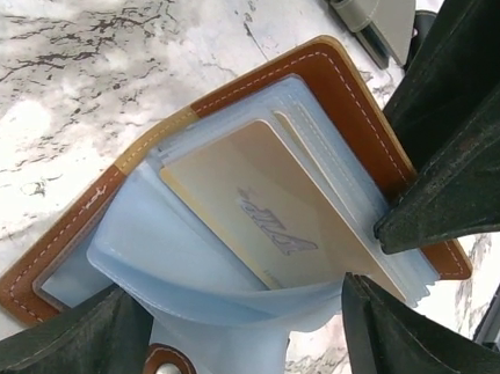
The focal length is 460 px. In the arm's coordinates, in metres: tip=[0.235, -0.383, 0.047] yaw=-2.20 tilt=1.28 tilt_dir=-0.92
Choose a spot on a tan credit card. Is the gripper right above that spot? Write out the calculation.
Tan credit card: at (244, 182)
Spot straight below the gripper: (230, 288)
Offset right in the picture ≈ -0.013 m, after correcting for the viewing angle (in raw pixels, the point is right of the landing spot)
Offset up in the picture ≈ 0.029 m
Picture right, in the arm's axes = (cos(yaw), sin(yaw)) = (cos(-2.20), sin(-2.20)) = (-0.589, -0.808)
Picture up, in the arm's axes = (-sin(yaw), cos(yaw)) = (0.808, -0.589)
Move = offset right × picture right + offset up × picture up = -0.013 × (-0.589, -0.808) + 0.029 × (0.808, -0.589) = (0.031, -0.007) m
New position = tip + move = (0.235, -0.383) + (0.031, -0.007) = (0.266, -0.390) m
Distance to move = √(0.031² + (-0.007)²) = 0.032 m
Lined up (within 0.02 m)? 0.032 ≥ 0.02, so no
